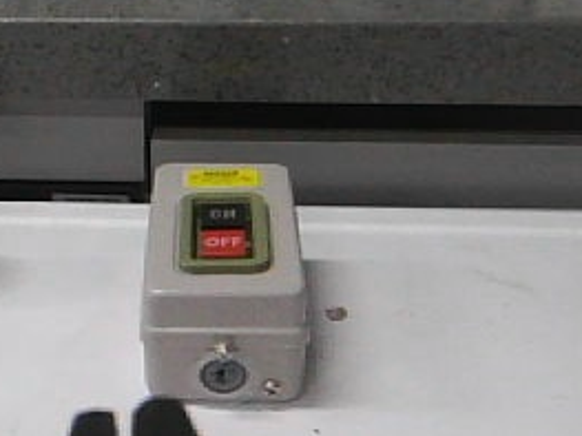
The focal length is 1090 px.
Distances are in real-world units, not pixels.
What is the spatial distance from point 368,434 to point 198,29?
0.641 ft

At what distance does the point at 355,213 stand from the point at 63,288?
0.150 m

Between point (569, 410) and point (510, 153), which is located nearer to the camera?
point (569, 410)

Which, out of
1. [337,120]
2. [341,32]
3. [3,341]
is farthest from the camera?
[337,120]

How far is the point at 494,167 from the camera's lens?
1.763 ft

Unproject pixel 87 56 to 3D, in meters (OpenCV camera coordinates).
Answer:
(-0.092, -0.074, 0.487)

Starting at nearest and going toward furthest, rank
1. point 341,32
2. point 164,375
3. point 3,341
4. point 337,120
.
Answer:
point 164,375, point 3,341, point 341,32, point 337,120

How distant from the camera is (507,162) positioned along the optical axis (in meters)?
0.536

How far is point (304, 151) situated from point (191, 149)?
54 millimetres

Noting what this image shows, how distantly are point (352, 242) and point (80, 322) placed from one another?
13.5 centimetres

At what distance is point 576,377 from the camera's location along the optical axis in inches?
16.91

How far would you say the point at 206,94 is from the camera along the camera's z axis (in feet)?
1.632

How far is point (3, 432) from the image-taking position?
382mm

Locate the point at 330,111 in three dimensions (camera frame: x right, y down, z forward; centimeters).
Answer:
(1.9, -5.1, 52.9)

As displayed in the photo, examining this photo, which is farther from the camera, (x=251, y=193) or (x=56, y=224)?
(x=56, y=224)

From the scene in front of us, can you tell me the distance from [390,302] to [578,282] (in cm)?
8.2

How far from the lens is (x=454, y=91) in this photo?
1.644ft

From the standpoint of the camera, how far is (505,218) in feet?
1.759

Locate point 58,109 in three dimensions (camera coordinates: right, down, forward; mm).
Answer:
(-111, -52, 512)

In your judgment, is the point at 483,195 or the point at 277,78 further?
the point at 483,195

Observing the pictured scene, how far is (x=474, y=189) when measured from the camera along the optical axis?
54.3cm

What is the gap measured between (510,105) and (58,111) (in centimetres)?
21.2

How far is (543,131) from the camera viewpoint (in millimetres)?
534
